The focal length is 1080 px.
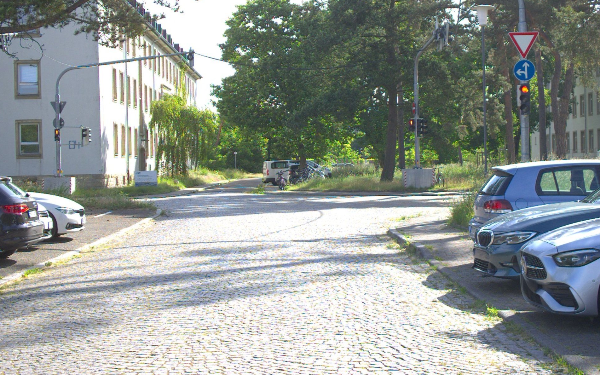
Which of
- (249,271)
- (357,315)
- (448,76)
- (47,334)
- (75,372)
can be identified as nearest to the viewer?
(75,372)

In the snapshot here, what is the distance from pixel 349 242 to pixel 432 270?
4.77 meters

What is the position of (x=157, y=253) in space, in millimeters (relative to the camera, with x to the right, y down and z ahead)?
(-2443, 1129, 18471)

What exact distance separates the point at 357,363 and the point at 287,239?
13088 mm

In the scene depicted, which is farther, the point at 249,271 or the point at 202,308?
the point at 249,271

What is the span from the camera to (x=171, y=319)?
415 inches

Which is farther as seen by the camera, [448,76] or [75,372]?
[448,76]

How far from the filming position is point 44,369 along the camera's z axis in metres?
8.07

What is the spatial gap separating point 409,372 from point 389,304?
3867 millimetres

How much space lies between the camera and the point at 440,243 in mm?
18788

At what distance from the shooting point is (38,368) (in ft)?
26.4

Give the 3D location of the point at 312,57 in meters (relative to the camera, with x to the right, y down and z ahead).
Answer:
(0.77, -8.23, 68.92)

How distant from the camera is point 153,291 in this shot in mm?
12736

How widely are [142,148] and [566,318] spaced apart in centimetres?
6730

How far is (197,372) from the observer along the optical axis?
7.90 metres

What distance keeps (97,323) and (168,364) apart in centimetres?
244

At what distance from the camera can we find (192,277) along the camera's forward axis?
14.4 metres

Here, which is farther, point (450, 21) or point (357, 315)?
point (450, 21)

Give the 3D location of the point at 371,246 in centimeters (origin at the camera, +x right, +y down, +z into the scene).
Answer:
(131, 106, 1969)

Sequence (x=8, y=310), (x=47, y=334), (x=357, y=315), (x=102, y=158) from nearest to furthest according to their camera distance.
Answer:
1. (x=47, y=334)
2. (x=357, y=315)
3. (x=8, y=310)
4. (x=102, y=158)

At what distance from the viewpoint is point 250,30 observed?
71634 mm

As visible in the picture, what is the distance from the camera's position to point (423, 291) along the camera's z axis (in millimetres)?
13125

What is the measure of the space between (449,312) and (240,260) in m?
6.31
